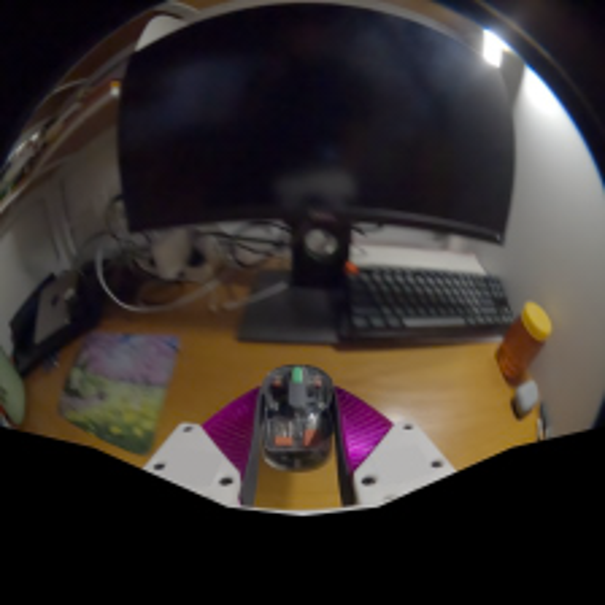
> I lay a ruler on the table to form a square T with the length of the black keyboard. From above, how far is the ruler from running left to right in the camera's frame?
89 degrees.
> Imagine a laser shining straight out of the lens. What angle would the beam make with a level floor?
41 degrees.
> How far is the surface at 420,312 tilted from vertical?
77 degrees.
